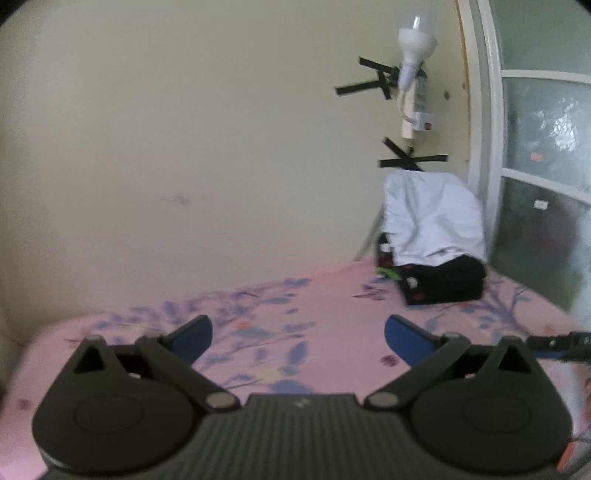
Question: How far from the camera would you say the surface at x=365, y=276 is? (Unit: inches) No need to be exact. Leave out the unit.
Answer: 23

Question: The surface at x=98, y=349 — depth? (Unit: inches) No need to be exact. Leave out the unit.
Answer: 3

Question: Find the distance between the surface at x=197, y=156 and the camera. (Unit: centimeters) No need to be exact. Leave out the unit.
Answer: 45

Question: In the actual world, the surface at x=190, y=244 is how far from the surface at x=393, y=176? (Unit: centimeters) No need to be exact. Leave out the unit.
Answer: 42

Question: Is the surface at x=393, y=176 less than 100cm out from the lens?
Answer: Yes.

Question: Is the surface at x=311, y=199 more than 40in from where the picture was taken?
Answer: No.

